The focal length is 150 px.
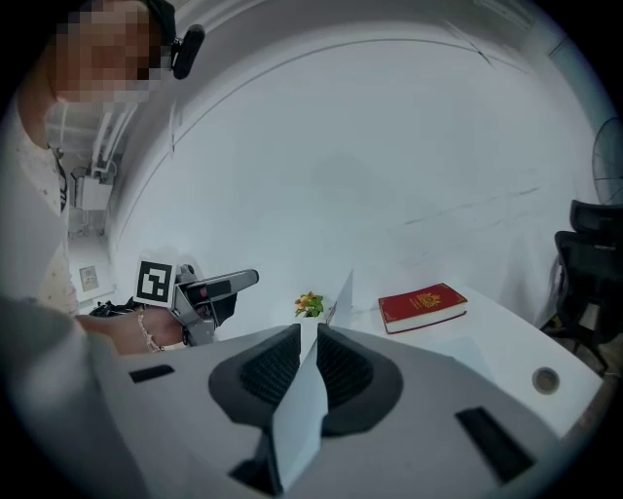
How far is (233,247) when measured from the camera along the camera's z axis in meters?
0.677

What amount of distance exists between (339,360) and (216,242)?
81.9cm

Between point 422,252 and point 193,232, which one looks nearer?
point 422,252

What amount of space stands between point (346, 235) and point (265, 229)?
34.5 centimetres

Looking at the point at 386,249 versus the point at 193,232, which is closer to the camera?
the point at 386,249

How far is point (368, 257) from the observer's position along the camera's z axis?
538 mm

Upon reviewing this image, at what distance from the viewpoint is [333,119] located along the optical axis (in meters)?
0.491

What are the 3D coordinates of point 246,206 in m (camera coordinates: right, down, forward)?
(-0.298, -0.208, 0.631)

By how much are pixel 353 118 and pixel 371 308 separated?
79.2cm

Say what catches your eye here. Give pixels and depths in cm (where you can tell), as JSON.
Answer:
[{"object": "lid", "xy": [302, 414]}, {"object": "flowers", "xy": [310, 304], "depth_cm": 53.9}]

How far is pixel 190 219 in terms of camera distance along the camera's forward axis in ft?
2.414

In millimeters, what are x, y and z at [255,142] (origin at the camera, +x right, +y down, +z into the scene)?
(-265, -515, 581)

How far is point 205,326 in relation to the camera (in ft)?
0.598

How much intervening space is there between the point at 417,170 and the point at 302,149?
18.34 inches

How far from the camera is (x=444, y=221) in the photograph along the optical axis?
0.445 m

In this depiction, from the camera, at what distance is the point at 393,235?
1.655 feet

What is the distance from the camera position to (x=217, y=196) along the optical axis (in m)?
0.663
